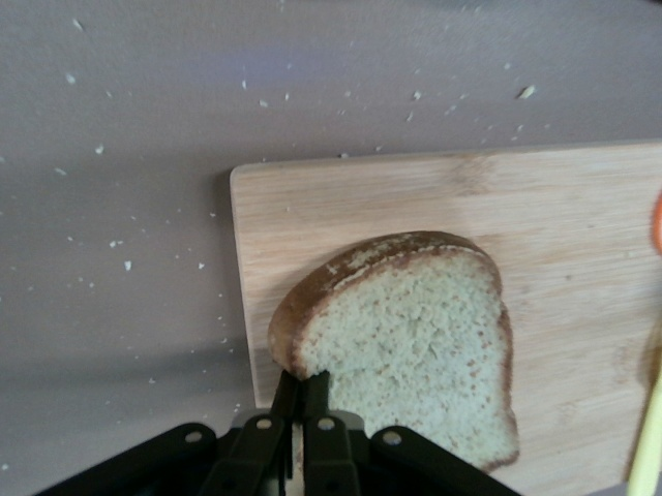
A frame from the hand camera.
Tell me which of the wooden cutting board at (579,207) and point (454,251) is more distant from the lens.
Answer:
The wooden cutting board at (579,207).
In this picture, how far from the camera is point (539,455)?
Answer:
246 mm.
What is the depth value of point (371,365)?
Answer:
166 mm.
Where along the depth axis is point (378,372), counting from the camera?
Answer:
168 mm.
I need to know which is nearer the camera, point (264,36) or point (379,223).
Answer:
Point (264,36).
